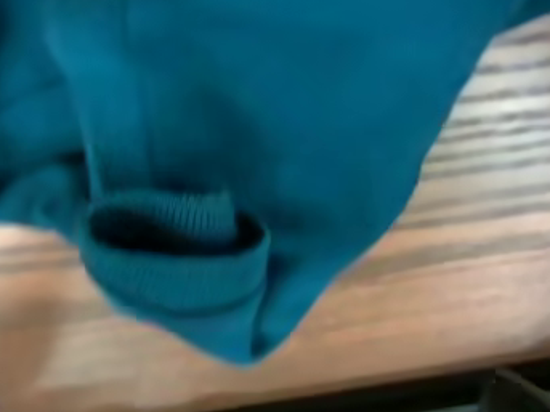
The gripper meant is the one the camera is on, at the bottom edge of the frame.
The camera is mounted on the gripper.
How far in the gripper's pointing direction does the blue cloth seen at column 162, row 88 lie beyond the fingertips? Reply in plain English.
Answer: Projected onto the approach axis, the distance from the fingertips to the blue cloth comes to 0.067 meters.
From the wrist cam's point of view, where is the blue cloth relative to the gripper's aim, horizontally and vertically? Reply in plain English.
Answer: For the TCP to aim directly at the blue cloth, the required in-plane correction is 0.020 meters left and 0.041 meters up.
